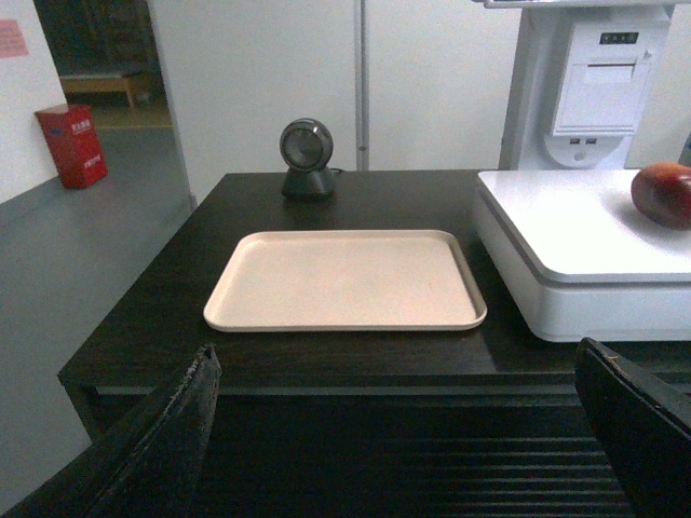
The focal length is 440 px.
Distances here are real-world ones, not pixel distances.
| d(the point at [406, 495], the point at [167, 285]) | 0.367 metres. |
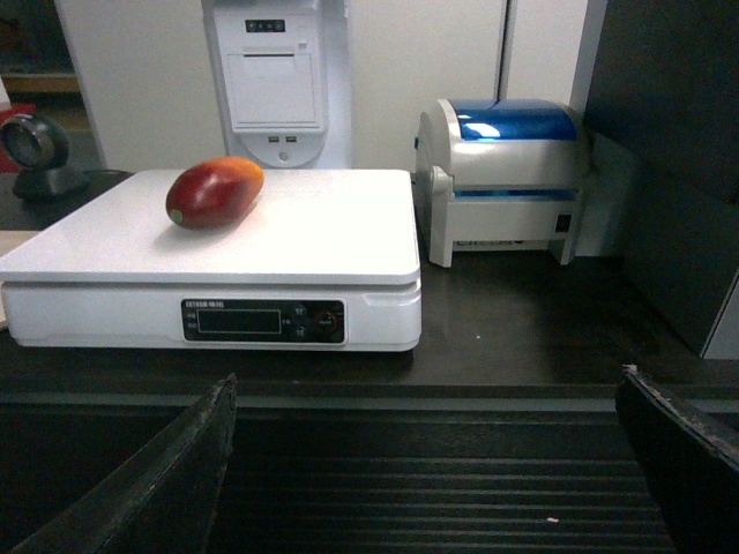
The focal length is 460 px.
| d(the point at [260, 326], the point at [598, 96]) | 0.402 metres. |
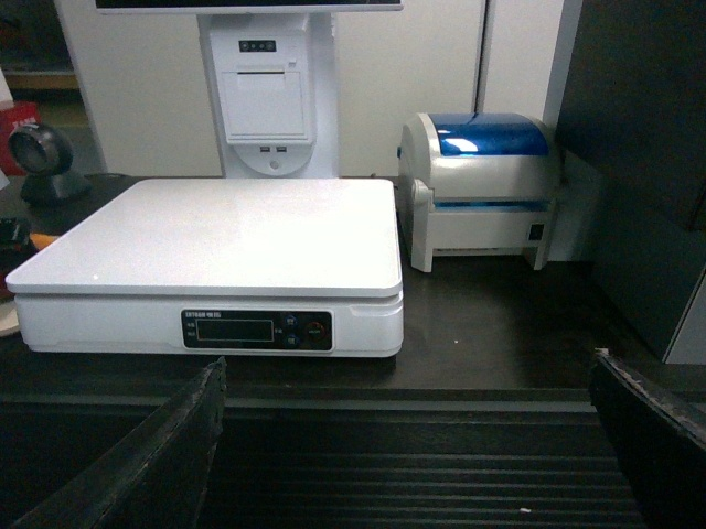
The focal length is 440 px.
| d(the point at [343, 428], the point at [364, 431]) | 0.020 metres. |
